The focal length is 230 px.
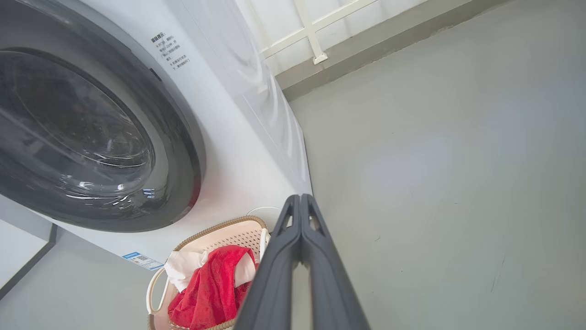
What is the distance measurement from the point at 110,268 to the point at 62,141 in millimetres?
666

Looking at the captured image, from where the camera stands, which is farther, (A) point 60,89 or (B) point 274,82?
(B) point 274,82

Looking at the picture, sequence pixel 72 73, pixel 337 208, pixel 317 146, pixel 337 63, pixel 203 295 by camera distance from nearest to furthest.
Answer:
pixel 72 73 → pixel 203 295 → pixel 337 208 → pixel 317 146 → pixel 337 63

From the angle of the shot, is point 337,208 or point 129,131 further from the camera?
point 337,208

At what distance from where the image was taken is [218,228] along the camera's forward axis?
526mm

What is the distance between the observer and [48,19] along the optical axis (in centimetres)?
22.6

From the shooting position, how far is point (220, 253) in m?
0.44

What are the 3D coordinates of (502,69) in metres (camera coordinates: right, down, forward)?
(0.633, -0.290, 0.638)

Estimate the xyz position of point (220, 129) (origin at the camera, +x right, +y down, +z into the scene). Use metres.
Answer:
(-0.117, -0.061, 0.370)

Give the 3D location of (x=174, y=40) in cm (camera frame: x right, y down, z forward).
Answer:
(-15.1, -16.2, 28.2)

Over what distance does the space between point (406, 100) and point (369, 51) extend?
409 mm

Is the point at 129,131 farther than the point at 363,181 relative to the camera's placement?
No

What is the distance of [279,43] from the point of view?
100.8 cm

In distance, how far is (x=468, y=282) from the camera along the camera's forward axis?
0.35 meters

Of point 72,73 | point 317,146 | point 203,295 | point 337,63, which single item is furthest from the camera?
point 337,63

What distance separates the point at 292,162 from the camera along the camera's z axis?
528mm

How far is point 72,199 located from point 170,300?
0.971ft

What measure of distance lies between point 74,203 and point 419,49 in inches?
49.46

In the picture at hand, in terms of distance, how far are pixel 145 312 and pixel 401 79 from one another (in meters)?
1.15

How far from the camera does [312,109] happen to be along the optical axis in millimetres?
991

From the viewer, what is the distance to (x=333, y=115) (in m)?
0.88

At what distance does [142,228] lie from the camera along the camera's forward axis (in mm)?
486

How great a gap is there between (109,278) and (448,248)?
3.510 ft
